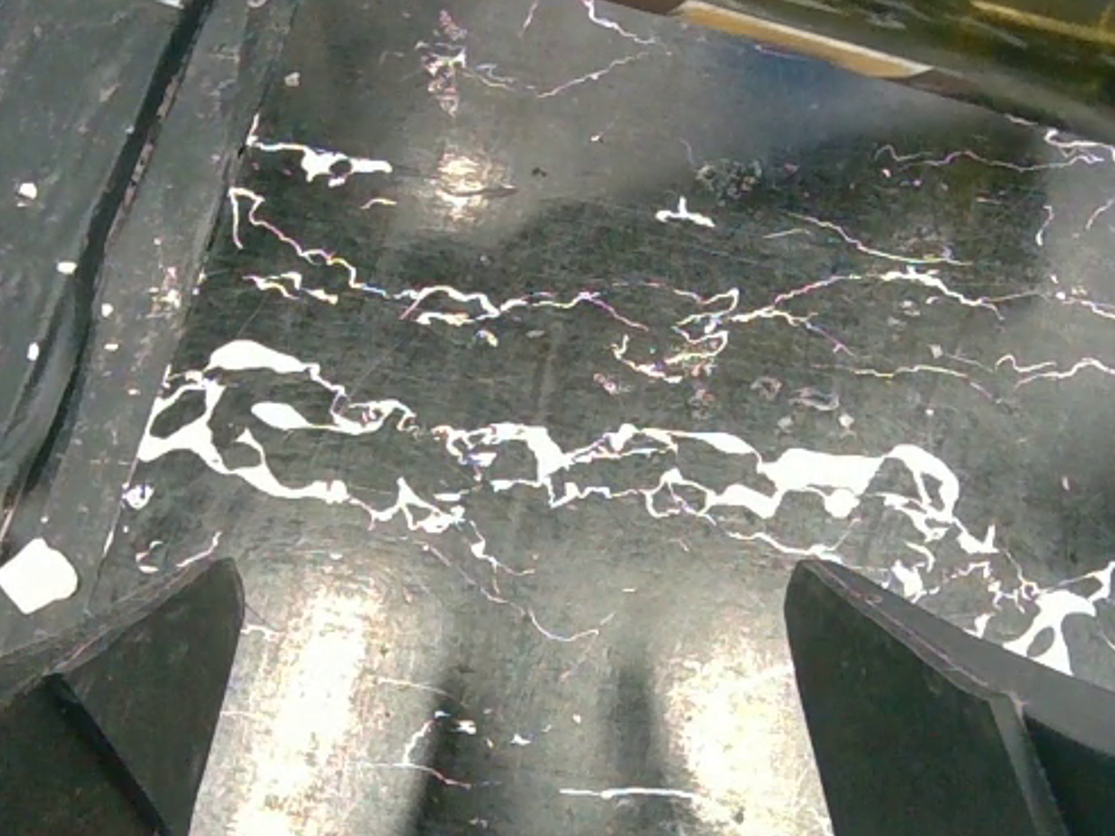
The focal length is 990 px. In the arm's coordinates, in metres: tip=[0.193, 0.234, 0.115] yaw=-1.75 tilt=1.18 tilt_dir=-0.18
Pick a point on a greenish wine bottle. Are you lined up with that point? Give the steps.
Greenish wine bottle: at (1111, 16)
Spot straight below the gripper: (511, 653)
Error right in the image ≈ 0.124 m
Error up in the image ≈ 0.116 m
Image right, in the arm's axes = (cos(yaw), sin(yaw)) = (cos(-1.75), sin(-1.75)) = (-0.178, -0.984)
Image up, in the arm's axes = (-sin(yaw), cos(yaw)) = (0.984, -0.178)
Move = error right × image right + error up × image up = 0.124 × (-0.178, -0.984) + 0.116 × (0.984, -0.178) = (0.092, -0.143) m
Goal = tip + move = (0.193, 0.234) + (0.092, -0.143) = (0.285, 0.091) m
Length of the move = √(0.092² + (-0.143)²) = 0.170 m
Lined up (within 0.02 m)? 0.170 ≥ 0.02, so no
